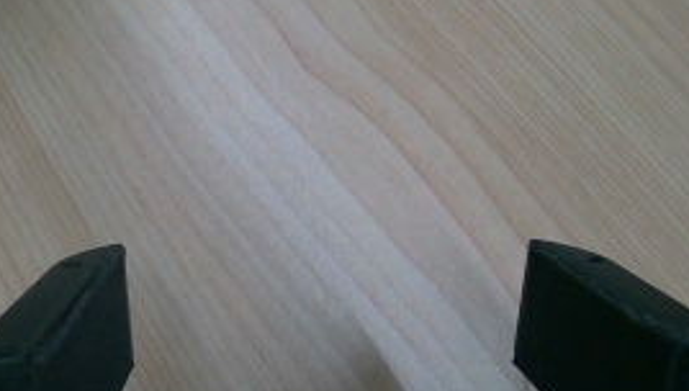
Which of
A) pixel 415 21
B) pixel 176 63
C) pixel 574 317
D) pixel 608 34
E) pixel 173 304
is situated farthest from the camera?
pixel 608 34

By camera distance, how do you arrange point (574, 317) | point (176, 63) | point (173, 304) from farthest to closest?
1. point (176, 63)
2. point (173, 304)
3. point (574, 317)

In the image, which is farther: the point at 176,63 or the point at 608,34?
the point at 608,34

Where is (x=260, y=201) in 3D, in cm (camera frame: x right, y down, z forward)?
(-2.0, 0.2, 13.1)

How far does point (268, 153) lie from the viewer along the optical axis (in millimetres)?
137

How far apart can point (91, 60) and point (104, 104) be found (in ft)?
0.043

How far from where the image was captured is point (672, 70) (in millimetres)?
197

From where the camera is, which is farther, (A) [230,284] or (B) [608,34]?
(B) [608,34]

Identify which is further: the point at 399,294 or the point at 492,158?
the point at 492,158

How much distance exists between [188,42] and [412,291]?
85 mm

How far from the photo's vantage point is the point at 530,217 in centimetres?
15.3

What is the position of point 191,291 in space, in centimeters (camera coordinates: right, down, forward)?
(-3.3, 2.1, 11.7)

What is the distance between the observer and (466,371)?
12.9 cm

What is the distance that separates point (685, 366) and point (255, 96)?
0.108 meters

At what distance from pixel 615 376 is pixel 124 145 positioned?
0.107m

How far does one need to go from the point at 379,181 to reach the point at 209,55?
5.5cm

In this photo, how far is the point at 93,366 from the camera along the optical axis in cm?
7.3

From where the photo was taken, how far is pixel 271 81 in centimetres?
14.7

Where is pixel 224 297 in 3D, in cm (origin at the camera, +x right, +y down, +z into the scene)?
(-2.6, 2.2, 11.9)

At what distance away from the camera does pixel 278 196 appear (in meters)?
0.133

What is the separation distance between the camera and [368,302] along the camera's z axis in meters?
0.129

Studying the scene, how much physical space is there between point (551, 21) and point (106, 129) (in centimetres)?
14.1

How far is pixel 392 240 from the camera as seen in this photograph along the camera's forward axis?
0.137 metres
